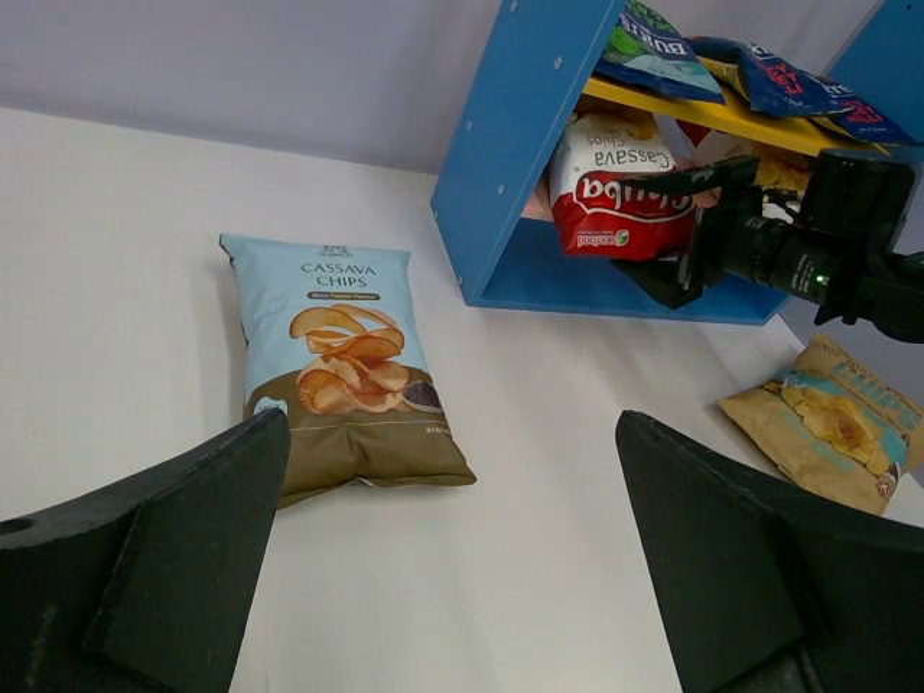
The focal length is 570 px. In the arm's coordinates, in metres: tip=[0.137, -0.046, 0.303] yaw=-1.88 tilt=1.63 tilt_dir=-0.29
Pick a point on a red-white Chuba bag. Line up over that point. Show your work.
Red-white Chuba bag: at (621, 194)
Spot straight below the gripper: (306, 692)
Offset right in the image ≈ 0.189 m
Offset up in the image ≈ 0.385 m
Image right, in the arm's axes = (cos(yaw), sin(yaw)) = (cos(-1.88), sin(-1.88)) = (-0.304, -0.953)
Image up, in the arm's axes = (-sin(yaw), cos(yaw)) = (0.953, -0.304)
Move = offset right × image right + offset up × image up = 0.189 × (-0.304, -0.953) + 0.385 × (0.953, -0.304) = (0.309, -0.297) m
Goal = tip + move = (0.137, -0.046) + (0.309, -0.297) = (0.446, -0.343) m
Distance to move = √(0.309² + (-0.297)²) = 0.429 m
Lined up before the move (within 0.02 m)? 0.429 ≥ 0.02, so no
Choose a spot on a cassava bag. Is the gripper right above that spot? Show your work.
Cassava bag: at (347, 363)
Spot straight below the gripper: (306, 692)
Offset right in the image ≈ -0.020 m, after correcting for the viewing angle (in raw pixels, the point is right of the landing spot)
Offset up in the image ≈ 0.213 m
Image right, in the arm's axes = (cos(yaw), sin(yaw)) = (cos(-1.88), sin(-1.88)) = (-0.304, -0.953)
Image up, in the arm's axes = (-sin(yaw), cos(yaw)) = (0.953, -0.304)
Move = offset right × image right + offset up × image up = -0.020 × (-0.304, -0.953) + 0.213 × (0.953, -0.304) = (0.209, -0.046) m
Goal = tip + move = (0.137, -0.046) + (0.209, -0.046) = (0.346, -0.092) m
Distance to move = √(0.209² + (-0.046)²) = 0.214 m
Lined up (within 0.02 m)? 0.214 ≥ 0.02, so no
